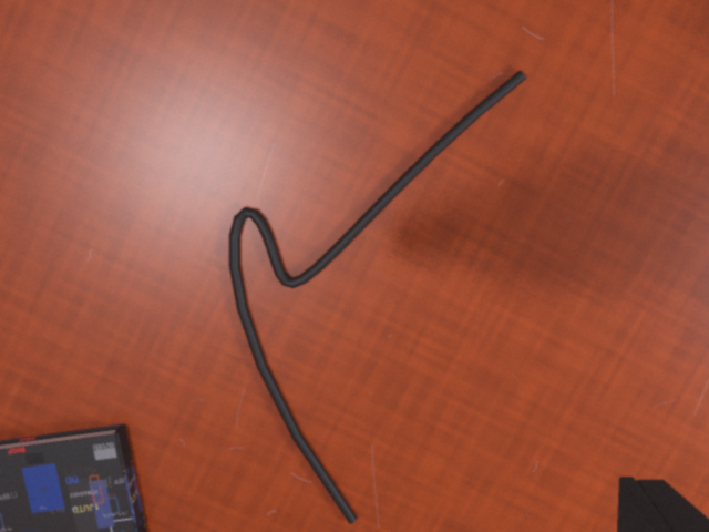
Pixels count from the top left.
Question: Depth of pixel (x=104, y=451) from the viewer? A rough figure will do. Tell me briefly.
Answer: 0.37 m or so.

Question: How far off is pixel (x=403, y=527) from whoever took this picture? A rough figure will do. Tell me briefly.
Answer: About 0.39 m from the camera.

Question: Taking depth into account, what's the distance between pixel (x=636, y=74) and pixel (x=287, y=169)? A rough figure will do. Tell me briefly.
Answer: ~0.16 m

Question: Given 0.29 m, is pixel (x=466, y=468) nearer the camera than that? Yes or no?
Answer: No

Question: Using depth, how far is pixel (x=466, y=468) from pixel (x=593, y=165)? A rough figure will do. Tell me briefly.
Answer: About 0.15 m apart.

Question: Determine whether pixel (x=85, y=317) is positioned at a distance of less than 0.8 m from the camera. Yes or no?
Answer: Yes

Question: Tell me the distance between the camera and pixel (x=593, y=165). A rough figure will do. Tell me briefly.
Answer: Roughly 0.36 m from the viewpoint.

